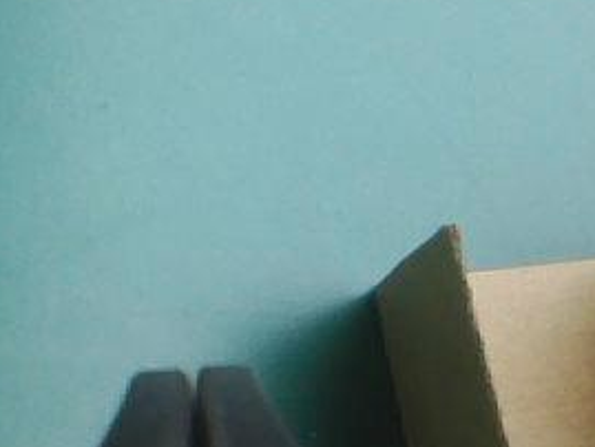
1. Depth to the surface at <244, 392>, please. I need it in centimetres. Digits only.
11.0
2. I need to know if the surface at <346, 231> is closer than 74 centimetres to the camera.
yes
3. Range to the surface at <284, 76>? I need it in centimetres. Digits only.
38.7
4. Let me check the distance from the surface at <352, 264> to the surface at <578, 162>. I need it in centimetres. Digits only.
10.3
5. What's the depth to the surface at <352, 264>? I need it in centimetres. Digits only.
37.4
